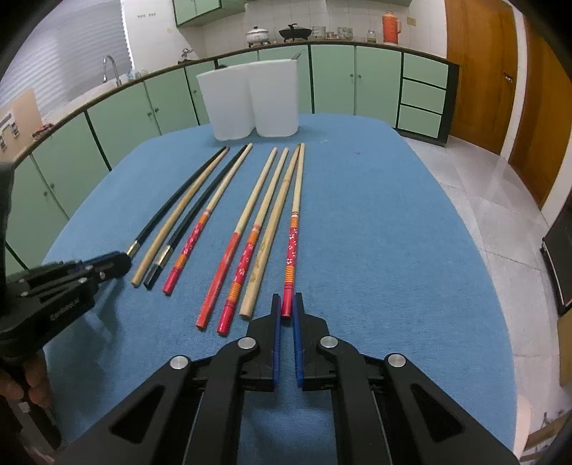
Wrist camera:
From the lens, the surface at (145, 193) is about 247 millimeters away.
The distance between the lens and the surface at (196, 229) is 180 millimeters.
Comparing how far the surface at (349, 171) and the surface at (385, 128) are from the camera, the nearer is the surface at (349, 171).
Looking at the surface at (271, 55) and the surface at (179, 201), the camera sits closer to the surface at (179, 201).
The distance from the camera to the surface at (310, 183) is 215 millimeters.
